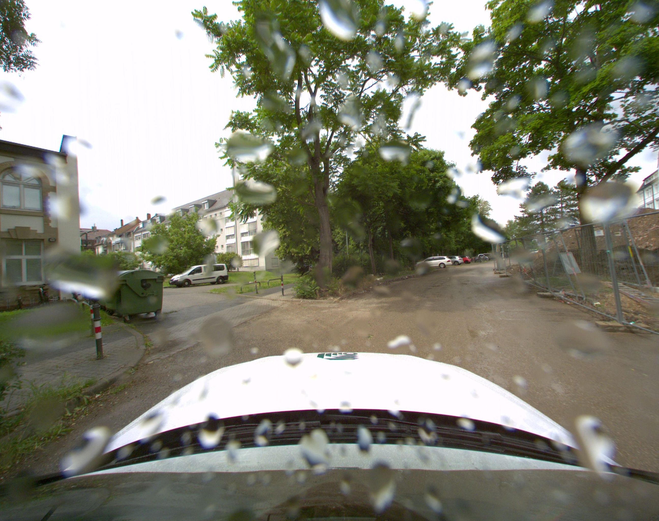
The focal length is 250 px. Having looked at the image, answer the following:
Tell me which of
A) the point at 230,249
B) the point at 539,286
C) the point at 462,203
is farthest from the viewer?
the point at 230,249

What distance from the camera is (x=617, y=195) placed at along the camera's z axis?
1047 centimetres

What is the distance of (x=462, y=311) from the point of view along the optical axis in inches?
260

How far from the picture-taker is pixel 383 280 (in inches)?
588

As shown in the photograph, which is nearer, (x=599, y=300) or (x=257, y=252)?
(x=599, y=300)

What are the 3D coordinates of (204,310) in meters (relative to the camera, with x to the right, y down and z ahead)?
(-4.46, 1.74, 8.47)

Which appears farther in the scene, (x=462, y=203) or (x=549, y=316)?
(x=462, y=203)

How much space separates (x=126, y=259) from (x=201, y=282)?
58.4 meters

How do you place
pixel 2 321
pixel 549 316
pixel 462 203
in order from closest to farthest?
pixel 549 316 < pixel 2 321 < pixel 462 203

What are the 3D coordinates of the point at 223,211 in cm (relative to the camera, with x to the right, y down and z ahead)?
(-2071, -870, 4596)

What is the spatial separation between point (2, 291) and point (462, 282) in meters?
21.9

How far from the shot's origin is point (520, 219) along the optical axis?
62.5 meters

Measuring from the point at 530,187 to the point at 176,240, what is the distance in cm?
3204

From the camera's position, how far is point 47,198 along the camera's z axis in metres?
12.7

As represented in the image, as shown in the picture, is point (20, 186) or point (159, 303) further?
point (20, 186)

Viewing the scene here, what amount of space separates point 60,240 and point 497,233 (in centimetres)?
8231

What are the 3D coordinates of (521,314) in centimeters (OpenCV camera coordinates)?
(452, 131, 593)

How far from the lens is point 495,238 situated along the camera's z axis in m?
70.2

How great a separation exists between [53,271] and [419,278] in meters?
20.4

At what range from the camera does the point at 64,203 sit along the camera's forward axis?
13.1 meters

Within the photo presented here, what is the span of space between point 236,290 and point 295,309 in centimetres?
708

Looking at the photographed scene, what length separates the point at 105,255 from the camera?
207 feet

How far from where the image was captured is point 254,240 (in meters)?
41.2
